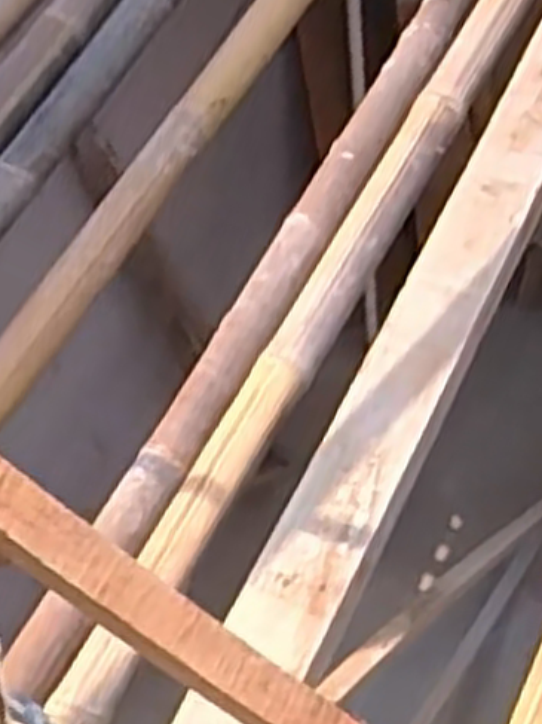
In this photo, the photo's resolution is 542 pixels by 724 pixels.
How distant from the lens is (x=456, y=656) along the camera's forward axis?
2.516m

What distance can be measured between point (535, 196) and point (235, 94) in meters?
0.424

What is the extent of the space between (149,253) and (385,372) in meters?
1.157

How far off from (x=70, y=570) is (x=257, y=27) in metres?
1.001

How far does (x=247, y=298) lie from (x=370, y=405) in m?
0.202

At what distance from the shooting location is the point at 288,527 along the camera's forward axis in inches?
45.66

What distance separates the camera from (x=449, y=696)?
8.159 ft

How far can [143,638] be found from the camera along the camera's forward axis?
720 millimetres

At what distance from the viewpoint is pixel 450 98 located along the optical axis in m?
1.411

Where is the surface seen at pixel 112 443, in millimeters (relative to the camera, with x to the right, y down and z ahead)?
(-344, 184, 2512)

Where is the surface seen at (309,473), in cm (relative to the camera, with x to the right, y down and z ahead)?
(4.3, 12.2, 122.0)

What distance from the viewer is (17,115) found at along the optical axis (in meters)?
1.560

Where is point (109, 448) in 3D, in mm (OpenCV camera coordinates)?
(-351, 194, 2515)

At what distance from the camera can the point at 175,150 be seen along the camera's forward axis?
1443mm

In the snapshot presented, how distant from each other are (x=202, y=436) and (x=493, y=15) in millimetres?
653

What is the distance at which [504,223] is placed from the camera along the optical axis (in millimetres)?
1297

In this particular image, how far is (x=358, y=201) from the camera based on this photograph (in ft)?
4.442

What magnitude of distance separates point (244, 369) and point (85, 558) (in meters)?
0.599
